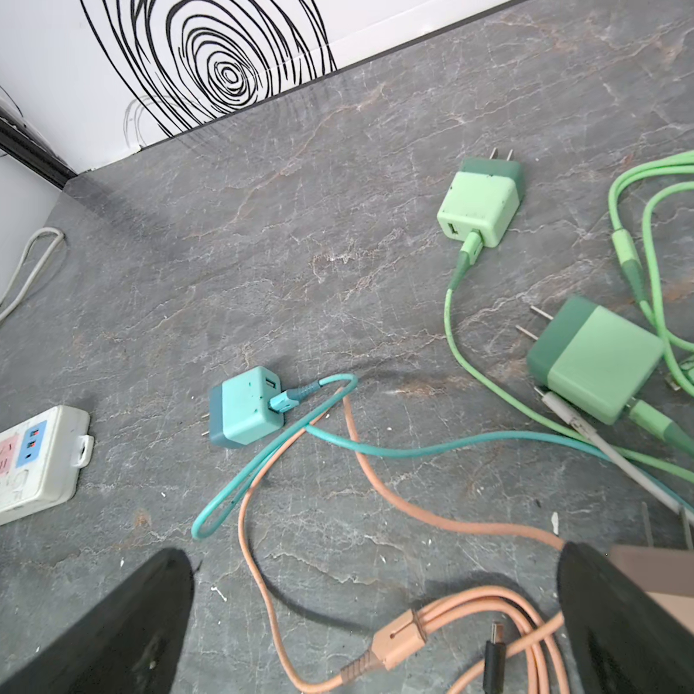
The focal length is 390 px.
the power strip @ (x=12, y=475) distance from viewpoint: 36 cm
the power strip @ (x=12, y=475) left-right offset: 33 cm left
